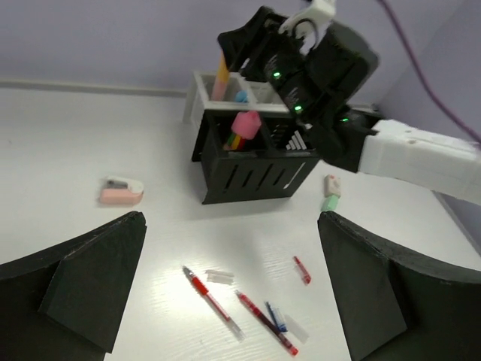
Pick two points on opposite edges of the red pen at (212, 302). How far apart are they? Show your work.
Actual span ~ 13.3 cm
Edge pixels: (183, 267), (243, 338)
Span in pixels = sqrt((243 - 183)**2 + (338 - 267)**2) = 93 px
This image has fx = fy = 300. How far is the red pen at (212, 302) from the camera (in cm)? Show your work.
Distance = focal length * actual span / span in pixels = 300 * 13.3 / 93 = 42.9 cm
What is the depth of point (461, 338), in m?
0.058
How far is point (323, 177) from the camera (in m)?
0.667
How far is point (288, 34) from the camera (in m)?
0.382
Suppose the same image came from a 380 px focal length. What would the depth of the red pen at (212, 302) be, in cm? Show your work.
Distance = focal length * actual span / span in pixels = 380 * 13.3 / 93 = 54.3 cm
